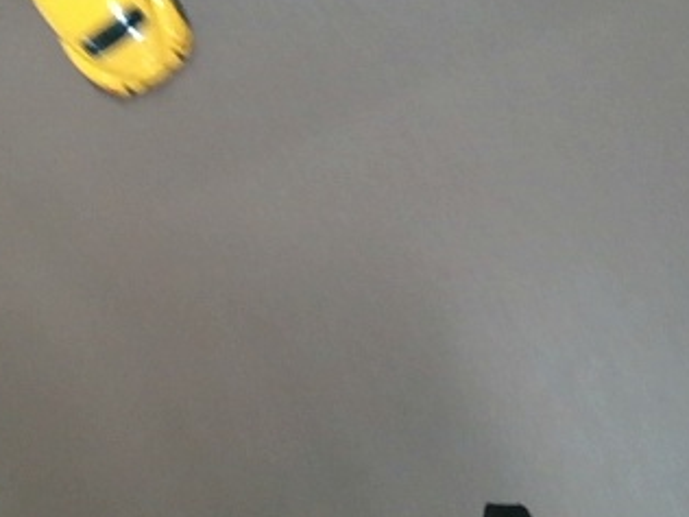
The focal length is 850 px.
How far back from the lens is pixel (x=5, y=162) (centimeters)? roughly 34.7 centimeters
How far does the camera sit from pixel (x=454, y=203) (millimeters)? roughly 353 millimeters
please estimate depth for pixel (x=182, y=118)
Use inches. roughly 13.6 inches
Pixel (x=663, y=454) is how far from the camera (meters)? roughly 0.382 meters
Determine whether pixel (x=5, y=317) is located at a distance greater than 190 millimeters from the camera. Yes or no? yes
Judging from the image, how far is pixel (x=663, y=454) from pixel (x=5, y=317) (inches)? roughly 11.6 inches
